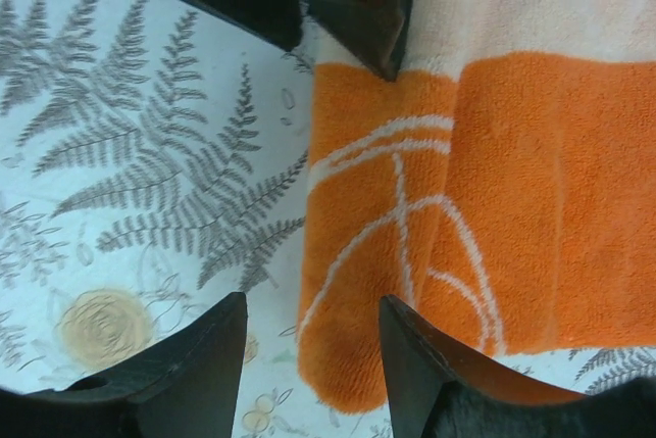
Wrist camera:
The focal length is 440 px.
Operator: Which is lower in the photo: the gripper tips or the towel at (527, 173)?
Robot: The gripper tips.
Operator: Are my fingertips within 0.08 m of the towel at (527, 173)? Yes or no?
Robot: No.
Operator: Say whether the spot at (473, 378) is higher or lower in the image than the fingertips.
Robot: Lower.
